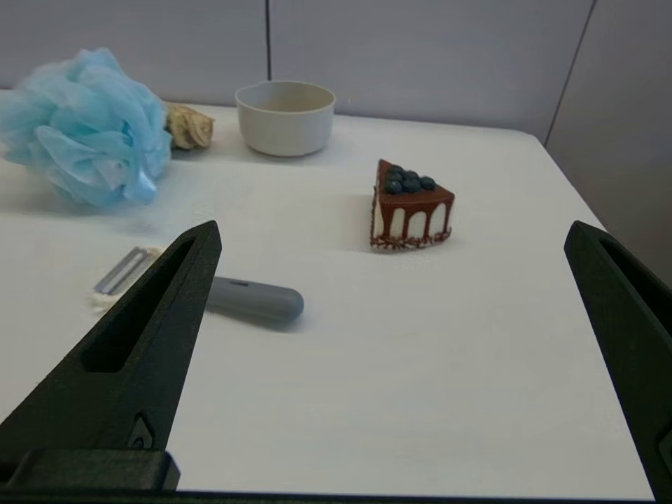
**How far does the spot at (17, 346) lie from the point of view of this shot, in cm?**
29 centimeters

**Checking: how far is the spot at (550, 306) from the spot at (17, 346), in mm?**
375 millimeters

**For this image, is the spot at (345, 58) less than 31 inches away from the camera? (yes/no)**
Yes

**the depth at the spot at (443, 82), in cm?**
62 centimeters

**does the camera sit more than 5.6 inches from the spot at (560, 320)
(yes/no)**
Yes

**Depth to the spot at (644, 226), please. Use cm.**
73 centimeters

